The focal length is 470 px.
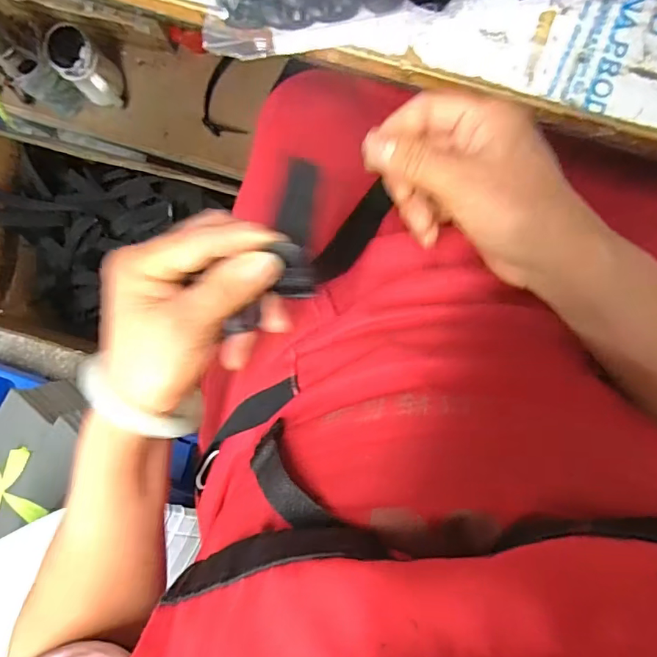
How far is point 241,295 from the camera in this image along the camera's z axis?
0.787 feet

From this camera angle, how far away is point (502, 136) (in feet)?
0.831

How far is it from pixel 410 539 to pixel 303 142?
0.383 metres

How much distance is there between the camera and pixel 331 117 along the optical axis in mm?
465

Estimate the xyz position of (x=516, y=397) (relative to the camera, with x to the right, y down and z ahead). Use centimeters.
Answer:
(10.1, 4.0, 25.6)

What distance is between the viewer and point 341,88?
46.0cm

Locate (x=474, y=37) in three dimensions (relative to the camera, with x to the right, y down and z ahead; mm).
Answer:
(100, -198, 356)

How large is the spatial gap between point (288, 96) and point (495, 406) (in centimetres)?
35.8

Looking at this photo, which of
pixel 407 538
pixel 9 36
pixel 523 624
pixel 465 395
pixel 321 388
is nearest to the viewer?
pixel 523 624

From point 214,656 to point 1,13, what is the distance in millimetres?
943

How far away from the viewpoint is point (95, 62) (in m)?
0.838

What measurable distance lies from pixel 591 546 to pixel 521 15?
1.148 feet

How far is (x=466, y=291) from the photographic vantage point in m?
0.348

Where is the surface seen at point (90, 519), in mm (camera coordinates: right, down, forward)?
(-143, 117, 267)

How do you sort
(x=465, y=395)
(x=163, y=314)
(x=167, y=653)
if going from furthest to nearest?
(x=465, y=395) → (x=163, y=314) → (x=167, y=653)

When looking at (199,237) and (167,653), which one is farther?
(199,237)

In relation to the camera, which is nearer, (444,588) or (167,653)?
(444,588)

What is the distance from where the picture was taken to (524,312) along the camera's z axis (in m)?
0.315

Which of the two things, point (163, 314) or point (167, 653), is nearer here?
point (167, 653)

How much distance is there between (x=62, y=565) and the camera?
0.271 metres

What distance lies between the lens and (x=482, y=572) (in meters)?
0.146

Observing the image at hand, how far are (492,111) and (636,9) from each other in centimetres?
18.3

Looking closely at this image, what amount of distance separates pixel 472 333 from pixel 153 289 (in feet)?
0.638
